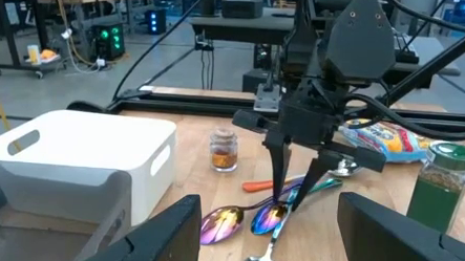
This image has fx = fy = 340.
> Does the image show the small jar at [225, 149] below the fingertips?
no
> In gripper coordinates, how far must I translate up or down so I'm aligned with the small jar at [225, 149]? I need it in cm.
11.8 cm down
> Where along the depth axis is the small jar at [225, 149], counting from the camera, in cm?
about 49.1 cm
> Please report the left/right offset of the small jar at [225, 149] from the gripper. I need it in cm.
2.7 cm to the left
